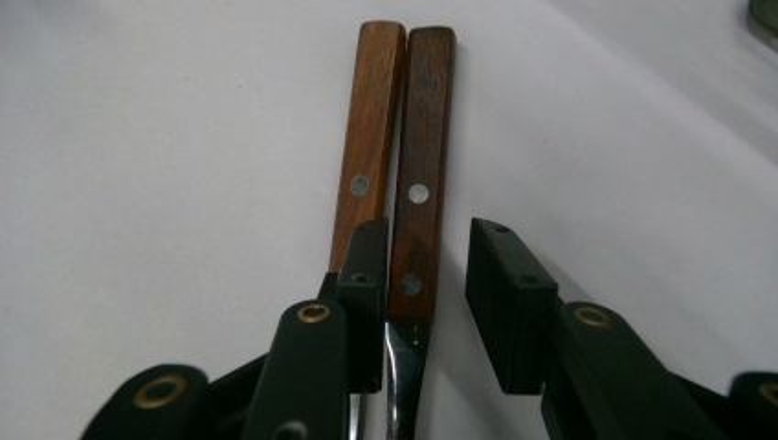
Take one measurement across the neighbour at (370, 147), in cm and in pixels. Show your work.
Physical span ≈ 1.4 cm
Opposite edges: (346, 144), (389, 150)
Apparent span = sqrt((389 - 346)^2 + (150 - 144)^2) = 43 px
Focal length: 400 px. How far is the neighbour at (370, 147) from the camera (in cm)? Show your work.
Distance from the camera = focal length * physical span / apparent span = 400 * 1.4 / 43 = 13.0 cm
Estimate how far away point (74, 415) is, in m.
0.120
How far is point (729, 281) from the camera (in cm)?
10.9
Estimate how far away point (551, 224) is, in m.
0.119
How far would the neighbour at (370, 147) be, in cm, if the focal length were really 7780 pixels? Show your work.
Distance from the camera = focal length * physical span / apparent span = 7780 * 1.4 / 43 = 253.3 cm
